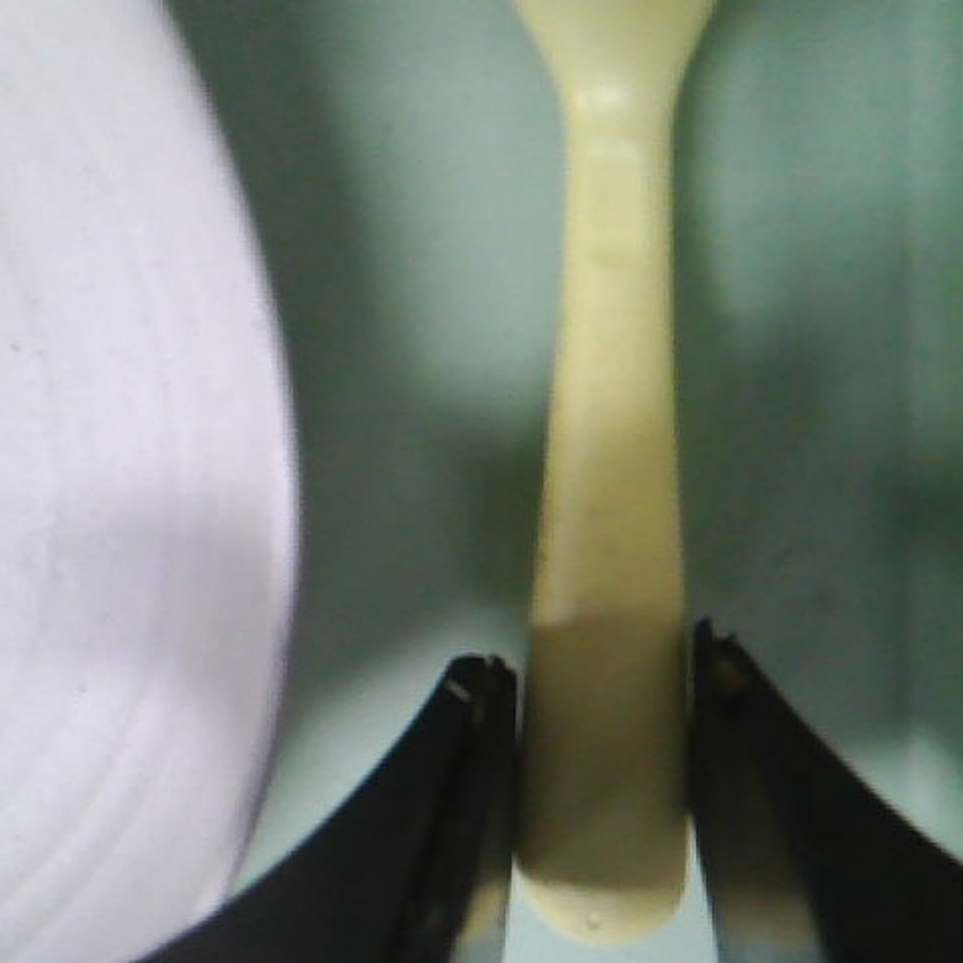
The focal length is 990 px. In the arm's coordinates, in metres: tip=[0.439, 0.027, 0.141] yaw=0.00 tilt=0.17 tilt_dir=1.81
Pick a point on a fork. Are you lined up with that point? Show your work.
Fork: at (606, 522)
Spot straight below the gripper: (606, 729)
Error right in the picture: about 0.001 m
Error up in the picture: about 0.025 m
Picture right, in the arm's axes = (cos(yaw), sin(yaw)) = (cos(0.00), sin(0.00)) = (1.000, 0.000)
Picture up, in the arm's axes = (-sin(yaw), cos(yaw)) = (0.000, 1.000)
Move = error right * picture right + error up * picture up = 0.001 * (1.000, 0.000) + 0.025 * (0.000, 1.000) = (0.001, 0.025) m
Target = tip + move = (0.439, 0.027) + (0.001, 0.025) = (0.440, 0.052) m
Length of the move = sqrt(0.001^2 + 0.025^2) = 0.025 m
Lined up (within 0.02 m)? 0.025 >= 0.02, so no
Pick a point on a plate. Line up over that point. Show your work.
Plate: at (85, 502)
Spot straight below the gripper: (606, 729)
Error right in the picture: about -0.067 m
Error up in the picture: about 0.026 m
Picture right, in the arm's axes = (cos(yaw), sin(yaw)) = (cos(0.00), sin(0.00)) = (1.000, 0.000)
Picture up, in the arm's axes = (-sin(yaw), cos(yaw)) = (0.000, 1.000)
Move = error right * picture right + error up * picture up = -0.067 * (1.000, 0.000) + 0.026 * (0.000, 1.000) = (-0.067, 0.026) m
Target = tip + move = (0.439, 0.027) + (-0.067, 0.026) = (0.372, 0.053) m
Length of the move = sqrt((-0.067)^2 + 0.026^2) = 0.072 m
Already lined up (within 0.02 m)? 0.072 >= 0.02, so no
